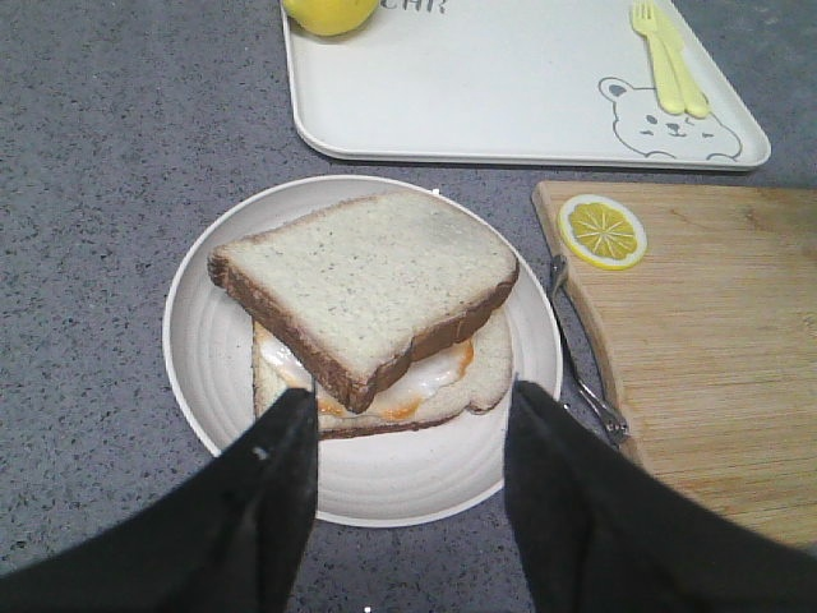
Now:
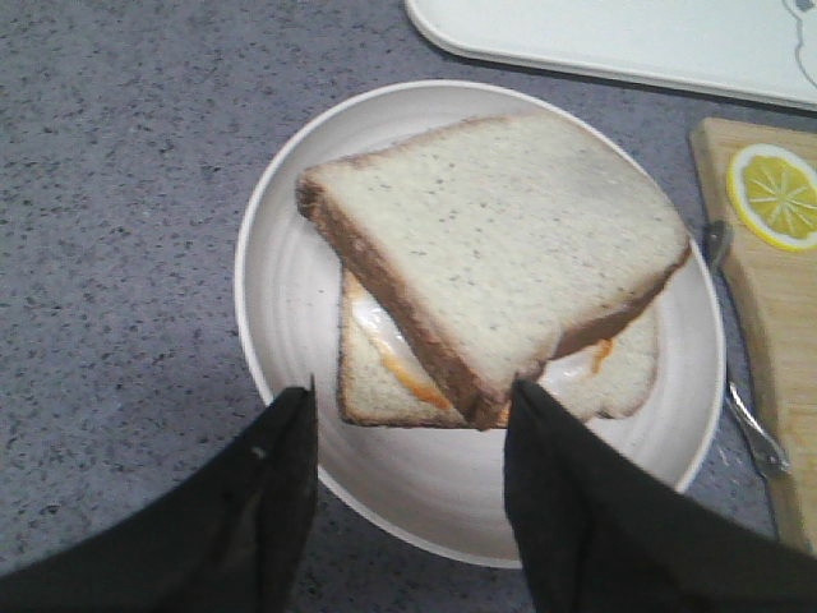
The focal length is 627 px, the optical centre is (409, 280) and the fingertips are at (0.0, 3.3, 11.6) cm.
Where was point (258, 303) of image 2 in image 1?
[185, 360]
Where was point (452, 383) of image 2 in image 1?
[332, 381]
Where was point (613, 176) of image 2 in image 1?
[459, 228]
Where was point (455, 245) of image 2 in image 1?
[332, 287]
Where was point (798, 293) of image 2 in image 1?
[622, 299]
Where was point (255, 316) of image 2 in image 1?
[183, 371]
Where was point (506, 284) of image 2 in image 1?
[372, 308]
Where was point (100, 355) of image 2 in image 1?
[56, 418]
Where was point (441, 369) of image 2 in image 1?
[323, 373]
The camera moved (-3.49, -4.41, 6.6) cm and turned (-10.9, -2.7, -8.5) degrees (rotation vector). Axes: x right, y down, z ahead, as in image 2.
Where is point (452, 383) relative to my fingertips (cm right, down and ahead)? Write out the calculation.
Same point in image 1: (332, 381)
Lens distortion: small
With the camera's turn undone = (332, 381) rotated by (10.9, 2.7, 8.5) degrees = (357, 251)
Parallax in y = 251 - 383 = -132 px
Pixels from centre = 251 - 280 = -29 px
Depth = (focal length * move down - pixels from centre * move ahead) / parallax = (627 * (-4.41) - (-29) * 6.6) / (-132) = (-2765.07 - (-191.4)) / (-132) = -2573.67 / (-132) = 19.5 cm
Right of the camera = (x - centre x) * depth / focal length = (452 - 409) * 19.5 / 627 = 1.3 cm
Down from the camera = (y - centre y) * depth / focal length = (383 - 280) * 19.5 / 627 = 3.2 cm
Offset = (right, down, depth) - fingertips = (1.3, 3.2, 19.5) - (0.0, 3.3, 11.6) = (1.3, -0.1, 7.9) cm
Between the fingers? no
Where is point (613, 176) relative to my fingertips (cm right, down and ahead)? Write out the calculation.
Same point in image 1: (459, 228)
Lens distortion: small
With the camera's turn undone = (459, 228) rotated by (10.9, 2.7, 8.5) degrees = (508, 115)
Parallax in x = 508 - 613 = -105 px
Pixels from centre = 508 - 409 = 99 px
Depth = (focal length * move right - pixels from centre * move ahead) / parallax = (627 * (-3.49) - 99 * 6.6) / (-105) = (-2188.23 - 653.4) / (-105) = -2841.63 / (-105) = 27.1 cm
Right of the camera = (x - centre x) * depth / focal length = (613 - 409) * 27.1 / 627 = 8.8 cm
Down from the camera = (y - centre y) * depth / focal length = (176 - 280) * 27.1 / 627 = -4.5 cm
Offset = (right, down, depth) - fingertips = (8.8, -4.5, 27.1) - (0.0, 3.3, 11.6) = (8.8, -7.8, 15.5) cm
Between the fingers? no
